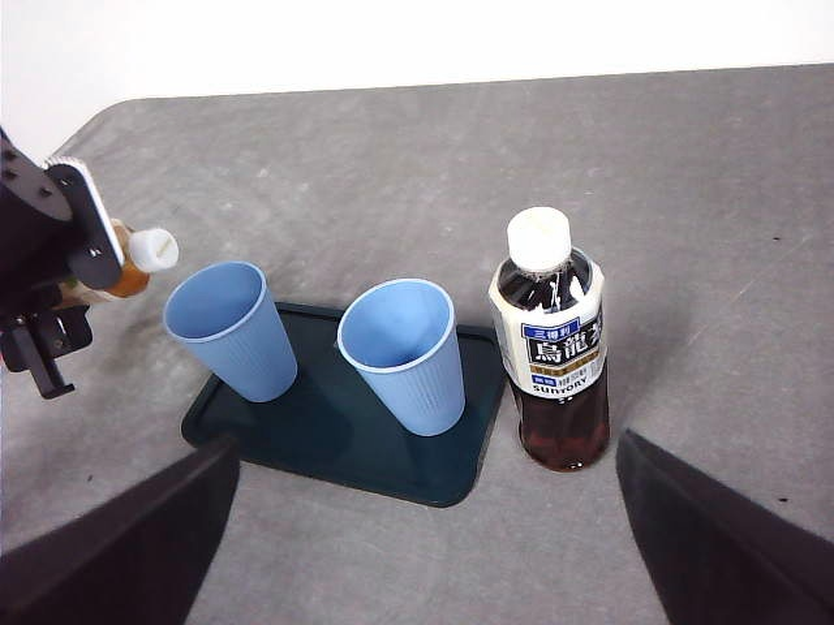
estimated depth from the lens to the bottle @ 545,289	0.299 m
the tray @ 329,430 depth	0.480 m
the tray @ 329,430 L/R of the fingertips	Left
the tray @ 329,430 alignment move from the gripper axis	0.081 m to the left, then 0.193 m down
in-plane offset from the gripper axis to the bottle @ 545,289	0.060 m to the right, then 0.026 m down
